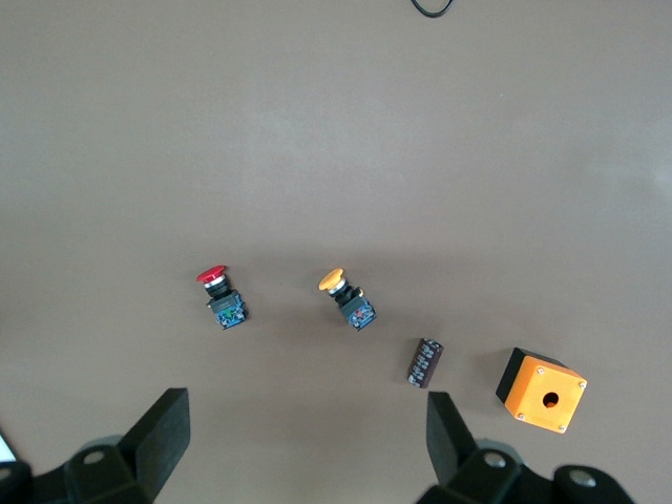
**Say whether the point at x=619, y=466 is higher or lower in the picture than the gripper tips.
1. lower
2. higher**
1. lower

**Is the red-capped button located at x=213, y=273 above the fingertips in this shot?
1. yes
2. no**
1. yes

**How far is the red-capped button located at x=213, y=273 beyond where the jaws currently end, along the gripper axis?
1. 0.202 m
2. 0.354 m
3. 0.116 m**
2. 0.354 m

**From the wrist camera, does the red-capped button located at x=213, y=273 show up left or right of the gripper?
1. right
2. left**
2. left

